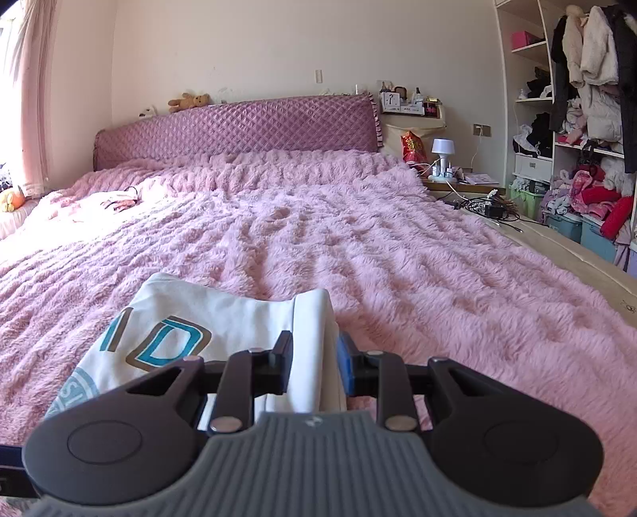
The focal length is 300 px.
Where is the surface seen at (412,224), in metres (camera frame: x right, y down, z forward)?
(0.218, -0.100, 0.644)

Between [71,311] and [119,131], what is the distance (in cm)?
203.3

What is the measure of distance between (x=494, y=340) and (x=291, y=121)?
1759mm

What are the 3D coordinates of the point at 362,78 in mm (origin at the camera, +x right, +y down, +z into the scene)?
(333, -1343, 1783)

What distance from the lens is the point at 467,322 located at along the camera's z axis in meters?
0.274

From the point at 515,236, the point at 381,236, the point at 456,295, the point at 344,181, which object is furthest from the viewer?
the point at 344,181

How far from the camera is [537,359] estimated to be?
21.2 centimetres

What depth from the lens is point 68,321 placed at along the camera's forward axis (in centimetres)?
32.1

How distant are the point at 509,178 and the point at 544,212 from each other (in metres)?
0.582

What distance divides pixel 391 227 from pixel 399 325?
39.1 cm

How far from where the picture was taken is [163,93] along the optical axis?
179.6 cm

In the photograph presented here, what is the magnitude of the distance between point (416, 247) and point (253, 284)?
0.957 feet

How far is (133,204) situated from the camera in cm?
124.2

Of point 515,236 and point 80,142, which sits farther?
point 80,142

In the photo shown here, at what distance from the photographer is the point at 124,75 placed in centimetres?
168.6

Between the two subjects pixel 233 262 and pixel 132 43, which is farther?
pixel 132 43

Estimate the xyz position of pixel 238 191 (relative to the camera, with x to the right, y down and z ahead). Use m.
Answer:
(-0.361, -0.365, 1.350)

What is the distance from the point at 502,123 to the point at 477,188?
1.362m

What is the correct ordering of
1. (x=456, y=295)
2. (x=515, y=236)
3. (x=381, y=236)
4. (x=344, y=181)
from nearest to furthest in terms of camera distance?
(x=456, y=295) < (x=381, y=236) < (x=515, y=236) < (x=344, y=181)

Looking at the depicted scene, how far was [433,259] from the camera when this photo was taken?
450 mm

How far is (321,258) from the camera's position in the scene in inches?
19.17

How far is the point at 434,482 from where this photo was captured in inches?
1.62

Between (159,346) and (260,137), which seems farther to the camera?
(260,137)
